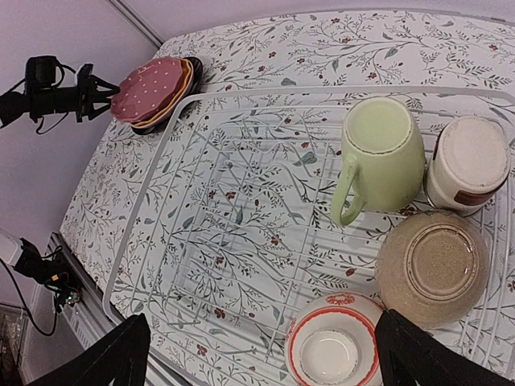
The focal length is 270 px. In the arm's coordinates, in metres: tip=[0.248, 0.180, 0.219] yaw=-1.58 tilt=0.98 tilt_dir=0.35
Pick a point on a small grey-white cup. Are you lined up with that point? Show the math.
Small grey-white cup: at (469, 161)
Spot straight below the gripper: (339, 318)
Error right in the picture ~ 0.126 m
Error up in the picture ~ 0.096 m
Picture right, in the arm's axes = (cos(yaw), sin(yaw)) = (cos(-1.58), sin(-1.58)) = (-0.009, -1.000)
Picture up, in the arm's axes = (-sin(yaw), cos(yaw)) = (1.000, -0.009)
Move = error right * picture right + error up * picture up = 0.126 * (-0.009, -1.000) + 0.096 * (1.000, -0.009) = (0.095, -0.127) m
Target = tip + move = (0.248, 0.180) + (0.095, -0.127) = (0.343, 0.053) m
Distance to move = sqrt(0.095**2 + (-0.127)**2) = 0.159 m
Lined up (within 0.02 m)? 0.159 >= 0.02, so no
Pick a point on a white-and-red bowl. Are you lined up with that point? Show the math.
White-and-red bowl: at (334, 346)
Spot straight below the gripper: (339, 318)
Error right in the picture ~ -0.002 m
Error up in the picture ~ -0.023 m
Picture right, in the arm's axes = (cos(yaw), sin(yaw)) = (cos(-1.58), sin(-1.58)) = (-0.009, -1.000)
Picture up, in the arm's axes = (-sin(yaw), cos(yaw)) = (1.000, -0.009)
Move = error right * picture right + error up * picture up = -0.002 * (-0.009, -1.000) + (-0.023) * (1.000, -0.009) = (-0.023, 0.002) m
Target = tip + move = (0.248, 0.180) + (-0.023, 0.002) = (0.225, 0.182) m
Distance to move = sqrt((-0.023)**2 + 0.002**2) = 0.023 m
Lined up (within 0.02 m)? 0.023 >= 0.02, so no
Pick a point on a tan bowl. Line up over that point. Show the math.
Tan bowl: at (434, 269)
Spot straight below the gripper: (339, 318)
Error right in the picture ~ 0.082 m
Error up in the picture ~ 0.026 m
Picture right, in the arm's axes = (cos(yaw), sin(yaw)) = (cos(-1.58), sin(-1.58)) = (-0.009, -1.000)
Picture up, in the arm's axes = (-sin(yaw), cos(yaw)) = (1.000, -0.009)
Move = error right * picture right + error up * picture up = 0.082 * (-0.009, -1.000) + 0.026 * (1.000, -0.009) = (0.025, -0.082) m
Target = tip + move = (0.248, 0.180) + (0.025, -0.082) = (0.273, 0.098) m
Distance to move = sqrt(0.025**2 + (-0.082)**2) = 0.086 m
Lined up before the move (within 0.02 m)? 0.086 >= 0.02, so no
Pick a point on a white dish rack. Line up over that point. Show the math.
White dish rack: at (202, 200)
Spot straight below the gripper: (339, 318)
Error right in the picture ~ -0.209 m
Error up in the picture ~ 0.180 m
Picture right, in the arm's axes = (cos(yaw), sin(yaw)) = (cos(-1.58), sin(-1.58)) = (-0.009, -1.000)
Picture up, in the arm's axes = (-sin(yaw), cos(yaw)) = (1.000, -0.009)
Move = error right * picture right + error up * picture up = -0.209 * (-0.009, -1.000) + 0.180 * (1.000, -0.009) = (0.182, 0.207) m
Target = tip + move = (0.248, 0.180) + (0.182, 0.207) = (0.430, 0.387) m
Distance to move = sqrt(0.182**2 + 0.207**2) = 0.276 m
Lined up before the move (within 0.02 m)? 0.276 >= 0.02, so no
